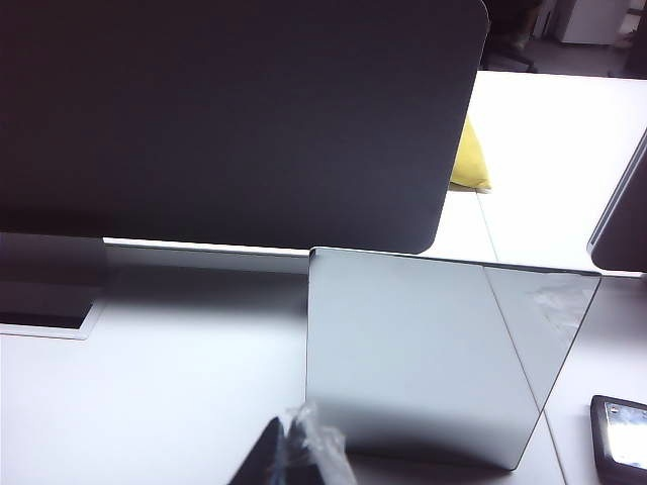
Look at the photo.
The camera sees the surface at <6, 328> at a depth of 53.9cm.
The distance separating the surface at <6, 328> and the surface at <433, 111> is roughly 54.0cm.
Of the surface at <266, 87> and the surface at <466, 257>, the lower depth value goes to the surface at <266, 87>.
